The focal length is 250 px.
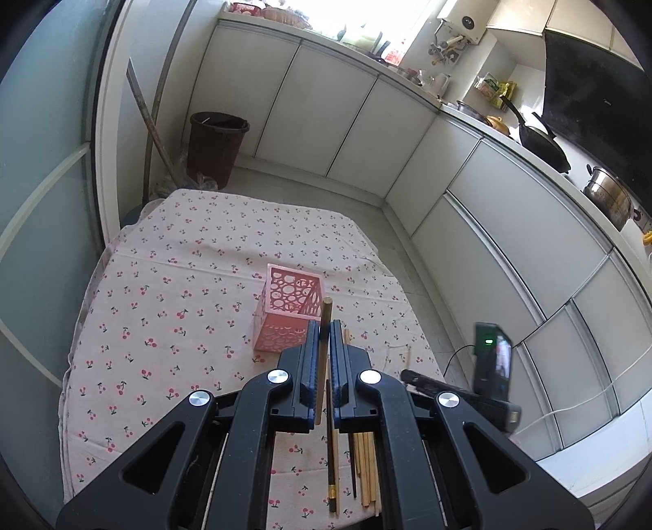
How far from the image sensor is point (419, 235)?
1.172 meters

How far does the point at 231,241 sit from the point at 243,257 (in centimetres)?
4.1

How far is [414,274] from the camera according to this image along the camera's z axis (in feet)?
3.854

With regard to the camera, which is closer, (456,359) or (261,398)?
(261,398)

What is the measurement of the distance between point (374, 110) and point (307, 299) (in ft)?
3.682

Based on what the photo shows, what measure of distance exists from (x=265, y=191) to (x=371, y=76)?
2.523 ft

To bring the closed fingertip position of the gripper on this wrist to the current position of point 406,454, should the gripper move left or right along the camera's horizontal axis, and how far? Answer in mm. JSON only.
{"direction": "right", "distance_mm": 19}

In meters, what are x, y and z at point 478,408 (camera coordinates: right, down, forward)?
(0.145, 0.135, 0.178)

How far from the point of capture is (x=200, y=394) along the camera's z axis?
6.4 cm

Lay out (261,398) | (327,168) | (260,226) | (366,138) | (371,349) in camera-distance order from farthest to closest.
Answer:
(327,168)
(366,138)
(260,226)
(371,349)
(261,398)

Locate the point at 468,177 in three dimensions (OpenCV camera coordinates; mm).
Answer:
(616, -385, 912)

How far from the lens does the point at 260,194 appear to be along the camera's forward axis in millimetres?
1109

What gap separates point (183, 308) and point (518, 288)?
36.19 inches

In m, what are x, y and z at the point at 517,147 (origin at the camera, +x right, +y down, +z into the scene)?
(0.717, -0.443, 0.656)

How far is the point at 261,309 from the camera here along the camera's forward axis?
309 millimetres

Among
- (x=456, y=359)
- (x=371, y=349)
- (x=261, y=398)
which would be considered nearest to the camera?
(x=261, y=398)

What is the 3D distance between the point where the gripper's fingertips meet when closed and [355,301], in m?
0.359

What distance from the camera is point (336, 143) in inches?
46.52

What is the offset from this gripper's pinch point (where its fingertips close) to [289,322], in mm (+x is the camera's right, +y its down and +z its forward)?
(-42, 31, 158)

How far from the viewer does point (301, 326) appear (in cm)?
29.9

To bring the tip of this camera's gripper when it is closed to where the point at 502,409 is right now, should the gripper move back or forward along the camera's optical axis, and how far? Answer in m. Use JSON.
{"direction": "forward", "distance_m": 0.028}

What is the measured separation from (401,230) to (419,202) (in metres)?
0.199

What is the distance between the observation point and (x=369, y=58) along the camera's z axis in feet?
2.800

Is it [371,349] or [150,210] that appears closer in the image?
[371,349]

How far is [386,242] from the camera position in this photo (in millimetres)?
1278

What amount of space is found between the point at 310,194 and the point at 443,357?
39.96 inches

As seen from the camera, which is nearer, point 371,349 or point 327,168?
point 371,349
